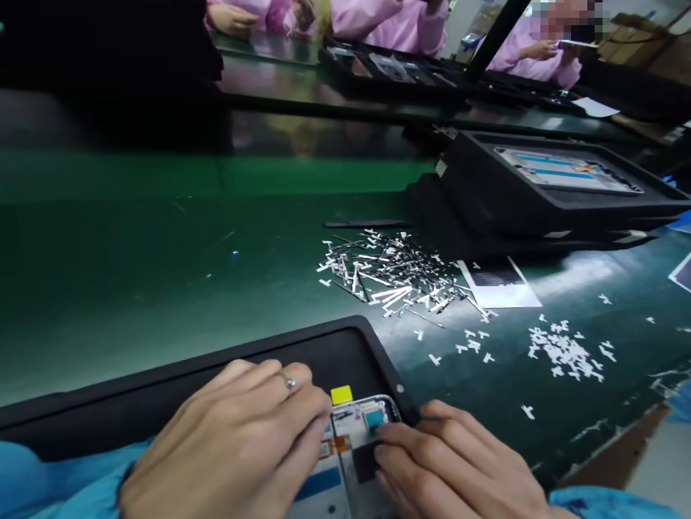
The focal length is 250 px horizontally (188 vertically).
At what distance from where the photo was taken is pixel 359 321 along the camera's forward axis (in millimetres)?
199

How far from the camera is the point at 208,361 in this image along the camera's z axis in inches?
6.66

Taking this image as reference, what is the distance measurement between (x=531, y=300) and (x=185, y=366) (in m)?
0.330

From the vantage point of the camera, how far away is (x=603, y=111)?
105.1 centimetres

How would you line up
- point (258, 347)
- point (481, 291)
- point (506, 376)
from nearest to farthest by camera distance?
point (258, 347), point (506, 376), point (481, 291)

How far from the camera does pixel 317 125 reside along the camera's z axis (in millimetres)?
1332

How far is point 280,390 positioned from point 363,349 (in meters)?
0.081

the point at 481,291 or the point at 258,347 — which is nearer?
the point at 258,347

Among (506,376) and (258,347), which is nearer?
(258,347)

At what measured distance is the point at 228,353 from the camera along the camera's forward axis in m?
0.174

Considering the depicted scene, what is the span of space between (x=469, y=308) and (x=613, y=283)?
0.827 feet

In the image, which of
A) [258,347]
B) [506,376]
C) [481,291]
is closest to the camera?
[258,347]

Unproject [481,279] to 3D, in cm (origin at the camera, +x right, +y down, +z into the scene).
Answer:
(15.6, 2.9, 28.2)

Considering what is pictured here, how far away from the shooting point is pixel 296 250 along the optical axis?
25.5 centimetres

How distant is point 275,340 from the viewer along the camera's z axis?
0.183 metres

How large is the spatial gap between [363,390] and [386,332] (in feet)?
0.193

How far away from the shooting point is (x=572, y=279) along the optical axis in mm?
320

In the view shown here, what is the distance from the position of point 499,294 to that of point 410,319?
0.121m

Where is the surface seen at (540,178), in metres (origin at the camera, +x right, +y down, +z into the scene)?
(0.176, -0.097, 0.218)

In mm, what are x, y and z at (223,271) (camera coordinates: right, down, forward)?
(-106, 13, 227)

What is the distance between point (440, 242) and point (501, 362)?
170mm

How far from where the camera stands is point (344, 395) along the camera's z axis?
17.3 cm
